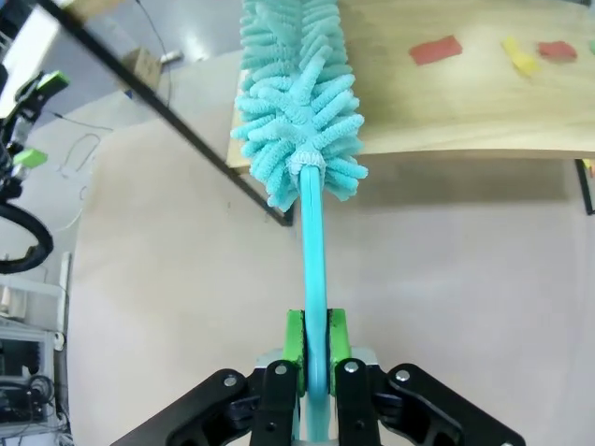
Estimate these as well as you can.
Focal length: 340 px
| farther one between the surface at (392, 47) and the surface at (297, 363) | surface at (392, 47) |
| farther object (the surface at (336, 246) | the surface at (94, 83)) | surface at (94, 83) |
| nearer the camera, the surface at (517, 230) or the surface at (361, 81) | surface at (361, 81) |
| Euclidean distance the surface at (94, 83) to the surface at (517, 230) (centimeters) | 262.0 |
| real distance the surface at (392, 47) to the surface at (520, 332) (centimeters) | 30.0 |
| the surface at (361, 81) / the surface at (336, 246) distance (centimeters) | 19.6 |
